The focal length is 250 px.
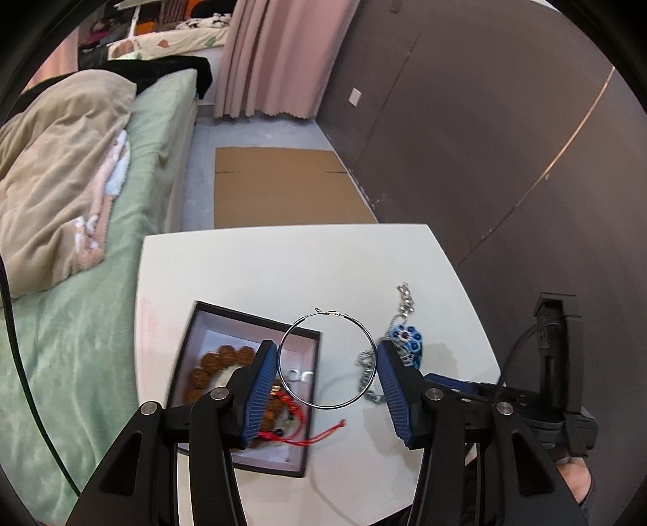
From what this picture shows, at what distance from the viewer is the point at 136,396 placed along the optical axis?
6.60 inches

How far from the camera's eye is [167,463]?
0.158 ft

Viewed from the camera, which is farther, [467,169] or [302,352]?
[467,169]

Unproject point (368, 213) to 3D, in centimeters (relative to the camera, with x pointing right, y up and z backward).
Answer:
(19.9, 30.8, -109.7)

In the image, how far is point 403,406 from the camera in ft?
0.245

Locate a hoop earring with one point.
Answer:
[326, 406]

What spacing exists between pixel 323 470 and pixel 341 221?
93.5 cm

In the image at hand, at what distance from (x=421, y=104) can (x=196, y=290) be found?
0.961 m

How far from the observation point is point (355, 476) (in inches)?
7.12

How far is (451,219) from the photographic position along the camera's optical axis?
2.370 ft

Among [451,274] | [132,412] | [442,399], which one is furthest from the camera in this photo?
[451,274]

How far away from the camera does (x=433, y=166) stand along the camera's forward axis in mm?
743

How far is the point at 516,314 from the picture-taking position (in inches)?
21.10

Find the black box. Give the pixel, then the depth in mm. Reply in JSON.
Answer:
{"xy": [313, 338], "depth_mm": 193}

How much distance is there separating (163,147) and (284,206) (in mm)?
602

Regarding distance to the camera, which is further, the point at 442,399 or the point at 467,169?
the point at 467,169

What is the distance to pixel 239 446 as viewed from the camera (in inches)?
2.44

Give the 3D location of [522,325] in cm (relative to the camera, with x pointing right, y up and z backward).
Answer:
(54.0, -12.2, -51.7)

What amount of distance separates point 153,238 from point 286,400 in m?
0.240
